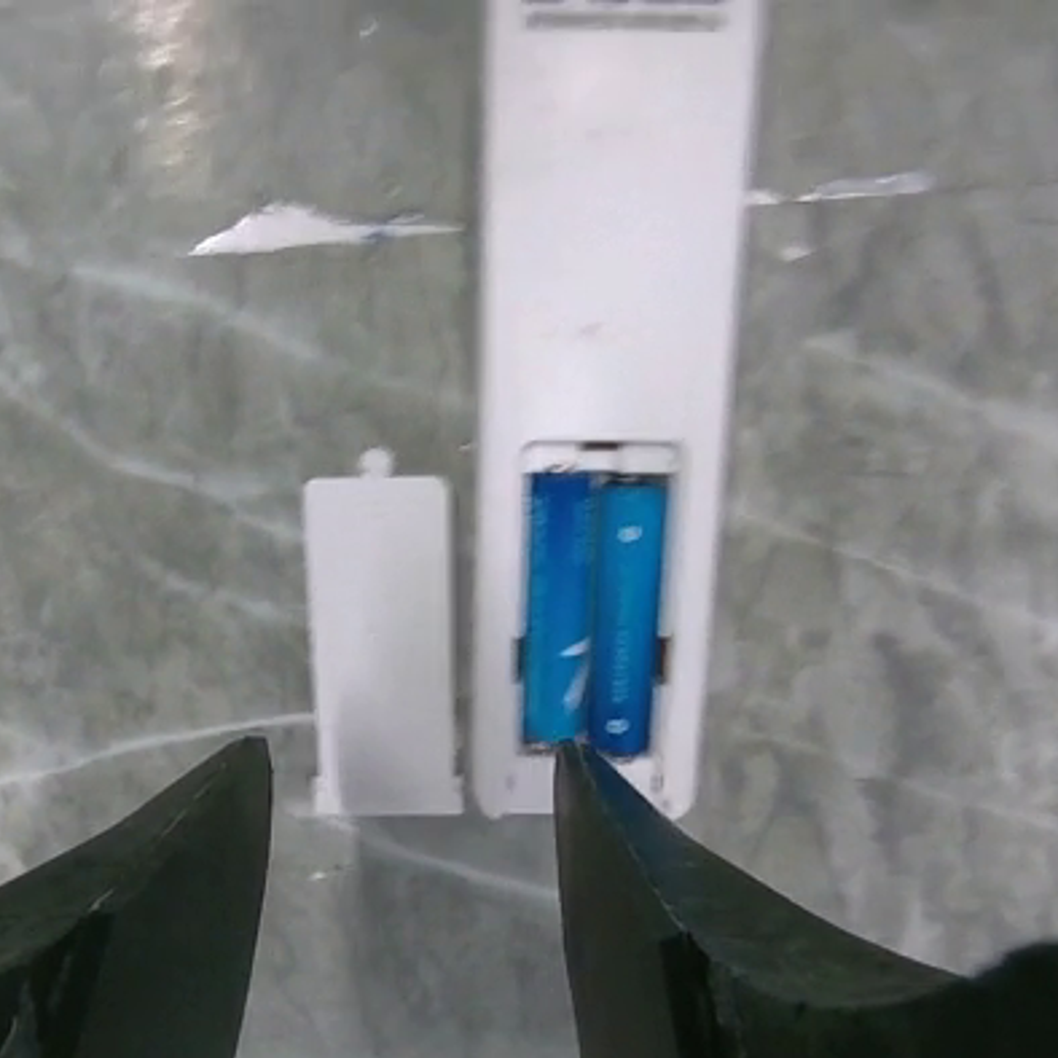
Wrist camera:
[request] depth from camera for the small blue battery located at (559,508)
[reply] 0.156 meters
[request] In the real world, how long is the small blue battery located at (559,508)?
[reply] 0.042 meters
